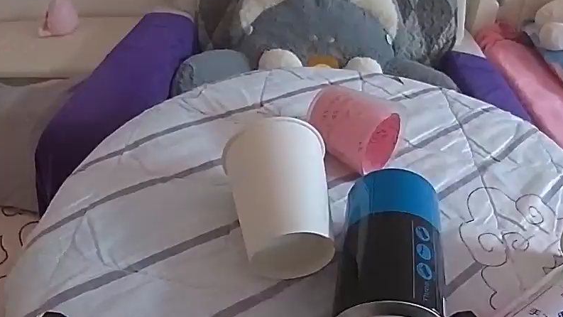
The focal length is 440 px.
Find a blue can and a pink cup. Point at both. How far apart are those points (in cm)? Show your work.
Blue can: pixel (389, 262), depth ≈ 21.6 cm
Pink cup: pixel (354, 131), depth ≈ 32.9 cm
Difference across the image ≈ 8.3 cm
Depth difference = 32.9 - 21.6 = 11.3 cm
Total distance = √(difference across the image² + depth difference²) = √(8.3² + 11.3²) = 14.0 cm
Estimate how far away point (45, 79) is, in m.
1.009
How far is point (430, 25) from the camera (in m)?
0.968
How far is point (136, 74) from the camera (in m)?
0.764
